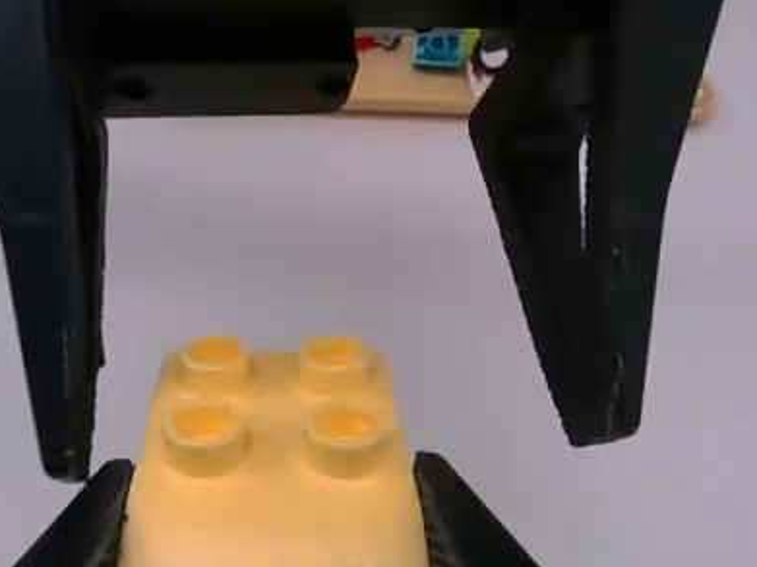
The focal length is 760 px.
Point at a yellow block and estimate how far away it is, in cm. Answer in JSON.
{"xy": [275, 552], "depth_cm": 7.4}
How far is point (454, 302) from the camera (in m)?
0.367
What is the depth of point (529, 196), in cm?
14.2
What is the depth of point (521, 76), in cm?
14.1
